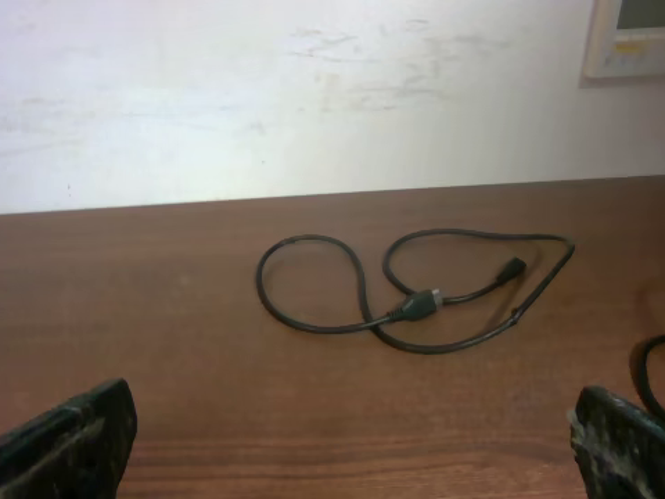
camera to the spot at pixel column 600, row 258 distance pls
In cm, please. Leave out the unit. 44.5
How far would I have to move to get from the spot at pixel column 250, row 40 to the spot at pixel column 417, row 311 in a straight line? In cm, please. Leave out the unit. 37.6
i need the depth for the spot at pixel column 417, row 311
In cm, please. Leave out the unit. 37.7
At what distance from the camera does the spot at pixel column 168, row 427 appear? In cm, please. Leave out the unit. 30.5
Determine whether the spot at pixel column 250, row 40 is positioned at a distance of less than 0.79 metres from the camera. Yes
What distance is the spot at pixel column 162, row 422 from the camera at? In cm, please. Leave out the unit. 30.9
